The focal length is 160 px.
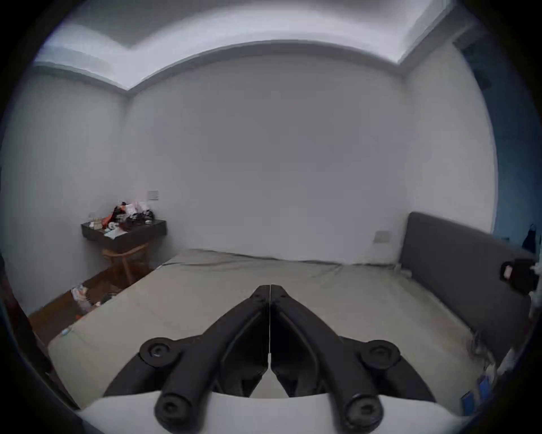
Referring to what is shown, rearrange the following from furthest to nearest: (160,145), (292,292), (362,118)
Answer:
1. (160,145)
2. (362,118)
3. (292,292)

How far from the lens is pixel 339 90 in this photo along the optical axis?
98.3 cm

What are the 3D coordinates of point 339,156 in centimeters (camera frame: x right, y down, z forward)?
(52.4, -47.1, 110.6)

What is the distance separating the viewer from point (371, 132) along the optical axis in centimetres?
103.0

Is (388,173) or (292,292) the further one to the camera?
(388,173)

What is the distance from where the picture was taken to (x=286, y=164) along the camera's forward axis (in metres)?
1.164

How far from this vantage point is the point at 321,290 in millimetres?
899

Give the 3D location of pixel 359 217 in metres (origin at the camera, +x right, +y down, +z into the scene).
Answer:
(0.714, 0.002, 1.176)

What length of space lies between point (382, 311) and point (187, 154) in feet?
5.935

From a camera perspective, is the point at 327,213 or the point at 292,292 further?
the point at 327,213

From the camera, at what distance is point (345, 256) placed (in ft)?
4.094

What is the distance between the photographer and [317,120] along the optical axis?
107.0 centimetres

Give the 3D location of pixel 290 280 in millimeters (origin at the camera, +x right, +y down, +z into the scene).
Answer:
(128, 414, 1000)

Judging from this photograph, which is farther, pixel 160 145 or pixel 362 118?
pixel 160 145

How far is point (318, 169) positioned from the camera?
1145 mm

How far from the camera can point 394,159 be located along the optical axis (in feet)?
3.421

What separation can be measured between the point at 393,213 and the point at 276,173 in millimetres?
1059

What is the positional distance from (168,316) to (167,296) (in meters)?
0.155

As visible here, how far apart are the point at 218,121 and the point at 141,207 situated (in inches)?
43.22

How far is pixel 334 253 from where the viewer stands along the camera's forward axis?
125.2cm

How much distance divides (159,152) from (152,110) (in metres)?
0.545

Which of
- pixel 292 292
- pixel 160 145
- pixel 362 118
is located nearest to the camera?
pixel 292 292

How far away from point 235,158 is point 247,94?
57.6 centimetres
